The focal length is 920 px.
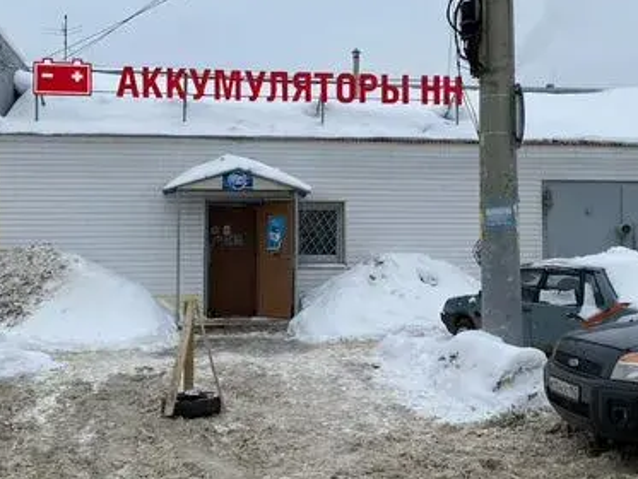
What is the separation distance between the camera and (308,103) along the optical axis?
59.6 feet

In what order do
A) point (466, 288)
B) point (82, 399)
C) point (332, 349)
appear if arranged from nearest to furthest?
point (82, 399), point (332, 349), point (466, 288)

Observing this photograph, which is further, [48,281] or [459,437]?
[48,281]

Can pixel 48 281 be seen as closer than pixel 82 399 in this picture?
No

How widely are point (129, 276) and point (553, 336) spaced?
8.09 metres

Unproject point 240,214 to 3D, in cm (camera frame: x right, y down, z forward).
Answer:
(-144, -46, 1690)

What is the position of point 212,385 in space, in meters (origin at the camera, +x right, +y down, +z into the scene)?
(-1.11, 1.54, 9.73)

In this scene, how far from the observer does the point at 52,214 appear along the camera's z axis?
16019 millimetres

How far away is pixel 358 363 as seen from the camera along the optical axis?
1116 centimetres

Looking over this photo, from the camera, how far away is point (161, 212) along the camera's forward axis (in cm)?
1634

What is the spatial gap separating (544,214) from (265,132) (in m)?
5.60

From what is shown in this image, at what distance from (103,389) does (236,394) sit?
1410 millimetres

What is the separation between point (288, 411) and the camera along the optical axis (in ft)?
28.5

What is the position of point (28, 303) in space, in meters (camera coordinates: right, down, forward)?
(-4.50, 0.99, 14.32)

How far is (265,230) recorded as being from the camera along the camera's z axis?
16.8 metres

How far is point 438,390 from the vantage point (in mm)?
9272

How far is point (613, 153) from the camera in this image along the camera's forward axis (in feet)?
58.7

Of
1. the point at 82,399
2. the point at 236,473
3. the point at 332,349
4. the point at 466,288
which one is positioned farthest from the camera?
the point at 466,288

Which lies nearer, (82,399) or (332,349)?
(82,399)

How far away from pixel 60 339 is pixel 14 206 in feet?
11.4

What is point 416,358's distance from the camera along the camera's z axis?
34.8 feet

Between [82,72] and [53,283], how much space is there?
160 inches

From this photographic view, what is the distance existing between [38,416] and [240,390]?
6.68ft
